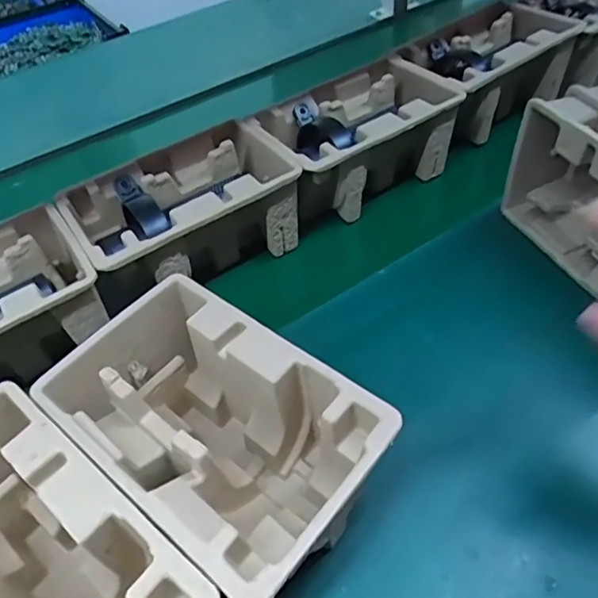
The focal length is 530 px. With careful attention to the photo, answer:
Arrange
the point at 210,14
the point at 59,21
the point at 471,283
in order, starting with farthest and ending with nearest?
1. the point at 59,21
2. the point at 210,14
3. the point at 471,283

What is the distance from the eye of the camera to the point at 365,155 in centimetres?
56.4

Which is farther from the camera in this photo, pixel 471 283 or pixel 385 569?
pixel 471 283

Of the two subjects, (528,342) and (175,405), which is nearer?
(175,405)

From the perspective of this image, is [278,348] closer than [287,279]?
Yes

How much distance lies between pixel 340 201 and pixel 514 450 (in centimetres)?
31.8

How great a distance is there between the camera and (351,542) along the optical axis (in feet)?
1.25

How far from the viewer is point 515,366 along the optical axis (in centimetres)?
49.7

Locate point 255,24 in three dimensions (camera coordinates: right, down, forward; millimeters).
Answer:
(-103, -655, 1256)

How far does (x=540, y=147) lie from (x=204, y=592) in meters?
0.49

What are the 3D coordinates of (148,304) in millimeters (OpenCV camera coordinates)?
(-121, 4, 423)

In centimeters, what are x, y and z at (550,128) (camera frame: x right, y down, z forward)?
(23.7, -16.1, 49.5)

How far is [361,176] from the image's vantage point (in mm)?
584

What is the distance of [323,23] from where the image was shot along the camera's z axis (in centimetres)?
112.6

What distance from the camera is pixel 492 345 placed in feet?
1.66

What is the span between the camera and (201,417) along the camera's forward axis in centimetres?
46.2

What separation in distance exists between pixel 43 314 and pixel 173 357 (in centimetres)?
11.7

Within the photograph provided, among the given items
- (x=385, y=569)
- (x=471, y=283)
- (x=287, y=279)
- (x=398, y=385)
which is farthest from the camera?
(x=287, y=279)

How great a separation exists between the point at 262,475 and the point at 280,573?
0.15 m

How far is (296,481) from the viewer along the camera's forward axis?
16.38 inches

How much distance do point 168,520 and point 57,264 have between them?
0.36 meters

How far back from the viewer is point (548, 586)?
0.36 metres

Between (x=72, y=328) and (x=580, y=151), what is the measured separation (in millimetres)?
486
